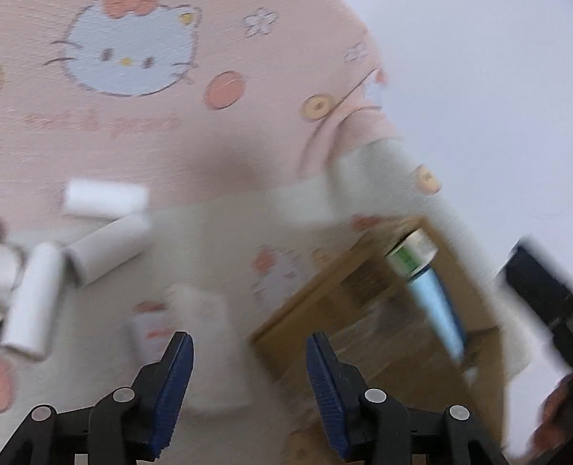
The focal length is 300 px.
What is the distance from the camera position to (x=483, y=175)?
508 millimetres

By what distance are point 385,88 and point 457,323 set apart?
1.726 feet

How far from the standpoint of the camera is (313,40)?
448mm

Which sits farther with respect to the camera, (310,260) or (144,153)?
(310,260)

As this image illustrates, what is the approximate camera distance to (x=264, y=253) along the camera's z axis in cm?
45.0

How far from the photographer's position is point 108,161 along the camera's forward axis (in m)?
0.32

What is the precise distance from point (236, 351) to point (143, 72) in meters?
0.36

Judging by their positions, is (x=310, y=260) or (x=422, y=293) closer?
(x=422, y=293)

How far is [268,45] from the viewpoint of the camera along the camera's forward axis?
1.322 ft

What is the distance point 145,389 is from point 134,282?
0.24m

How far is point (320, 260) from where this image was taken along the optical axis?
0.53 meters

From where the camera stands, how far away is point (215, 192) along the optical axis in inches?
18.40

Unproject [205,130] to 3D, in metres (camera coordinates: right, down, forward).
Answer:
(-0.121, -0.158, 0.424)

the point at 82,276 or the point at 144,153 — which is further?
the point at 144,153

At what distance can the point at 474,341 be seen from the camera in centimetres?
40.3

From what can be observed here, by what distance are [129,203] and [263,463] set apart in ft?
1.04

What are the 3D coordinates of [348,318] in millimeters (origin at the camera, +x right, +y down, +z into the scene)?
(55, 74, 245)

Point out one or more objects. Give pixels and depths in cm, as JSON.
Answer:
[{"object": "paper rolls", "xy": [35, 300], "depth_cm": 16.8}]
